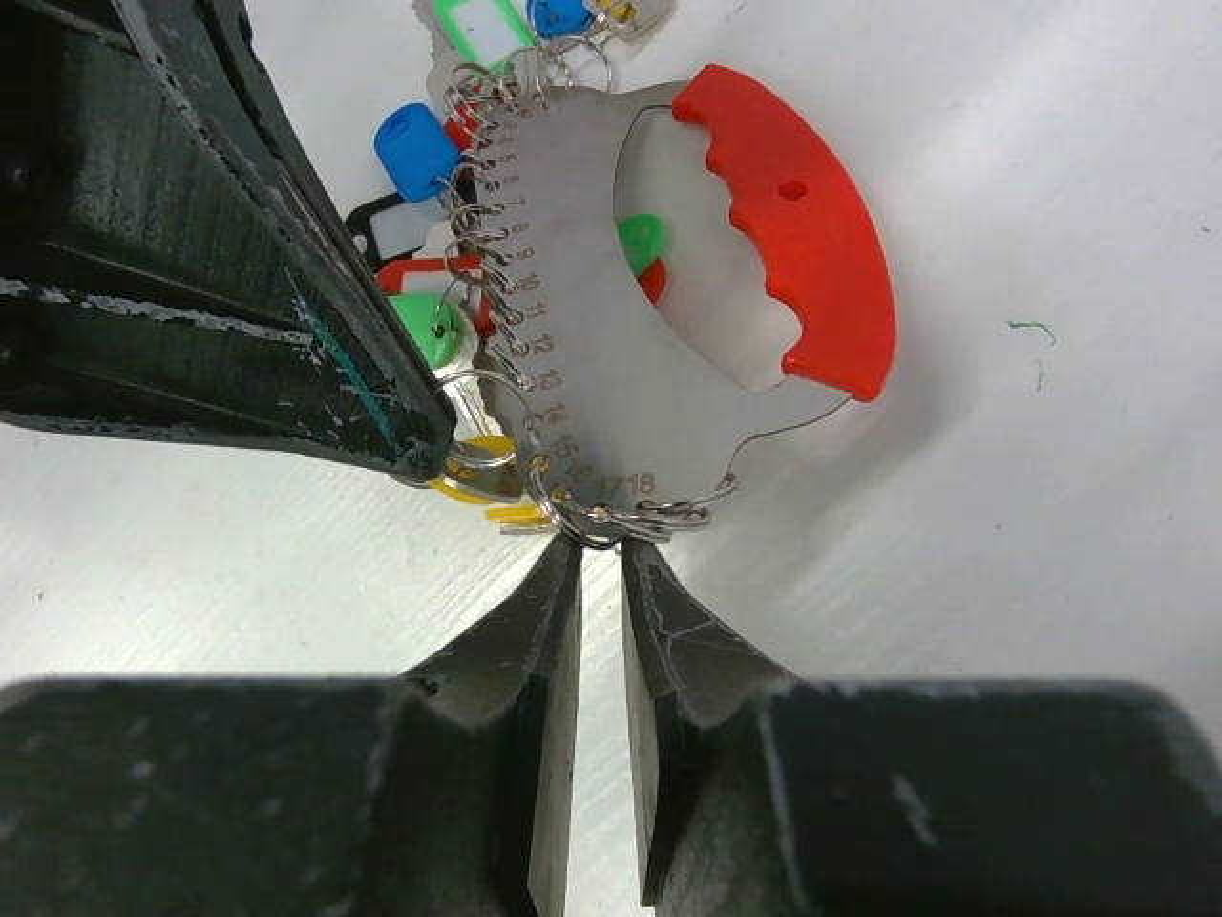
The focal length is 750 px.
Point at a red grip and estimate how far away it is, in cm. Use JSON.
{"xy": [799, 209], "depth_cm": 17.0}
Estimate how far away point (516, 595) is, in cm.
10.7
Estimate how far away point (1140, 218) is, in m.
0.17
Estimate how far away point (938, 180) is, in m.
0.18
